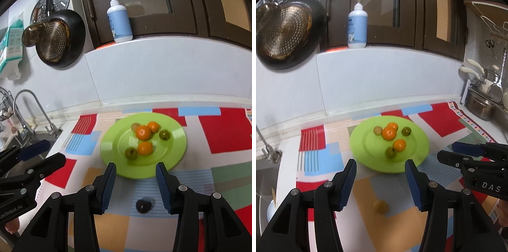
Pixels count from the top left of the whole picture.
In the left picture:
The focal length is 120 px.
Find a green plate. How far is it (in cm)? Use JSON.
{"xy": [178, 147], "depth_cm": 26.0}
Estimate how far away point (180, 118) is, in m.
0.35
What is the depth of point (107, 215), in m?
0.19
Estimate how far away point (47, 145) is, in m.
0.14
